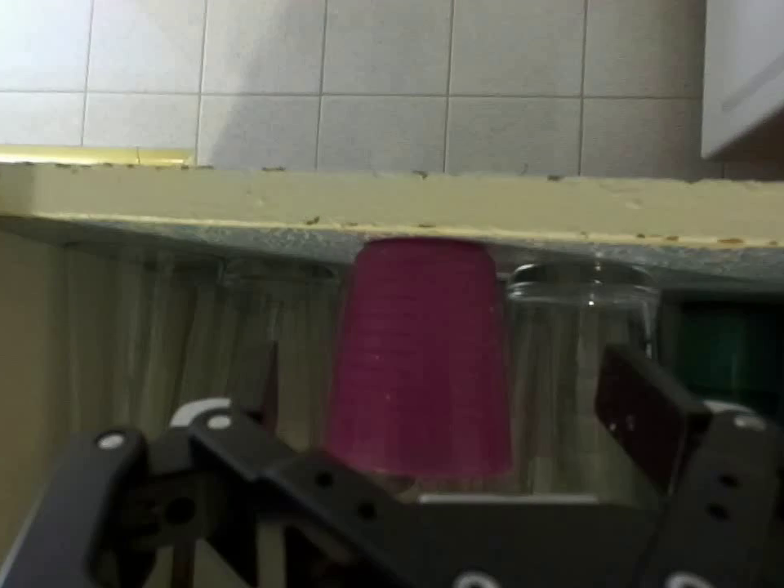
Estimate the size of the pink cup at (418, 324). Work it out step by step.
Physical size ≈ 8.6 cm
Edge pixels: (418, 238), (418, 477)
Apparent size = 477 - 238 = 239 px
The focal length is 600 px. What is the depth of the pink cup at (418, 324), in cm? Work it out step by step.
Distance = focal length × physical size / apparent size = 600 × 8.6 / 239 = 21.6 cm
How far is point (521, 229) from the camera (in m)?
0.208
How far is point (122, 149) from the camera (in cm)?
53.8
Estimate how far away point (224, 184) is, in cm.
22.1
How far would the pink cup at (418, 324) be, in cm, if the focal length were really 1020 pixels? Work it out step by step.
Distance = focal length × physical size / apparent size = 1020 × 8.6 / 239 = 36.7 cm
